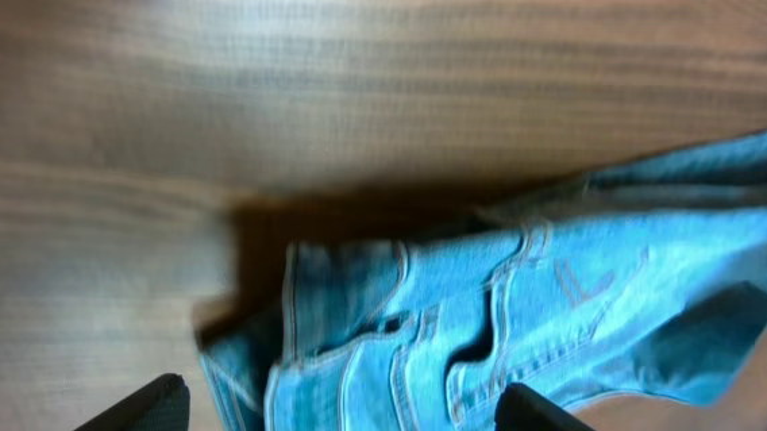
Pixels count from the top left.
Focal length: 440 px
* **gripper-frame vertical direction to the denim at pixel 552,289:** down
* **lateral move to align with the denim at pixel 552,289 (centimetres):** 12 right
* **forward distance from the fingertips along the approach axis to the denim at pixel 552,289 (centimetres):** 15
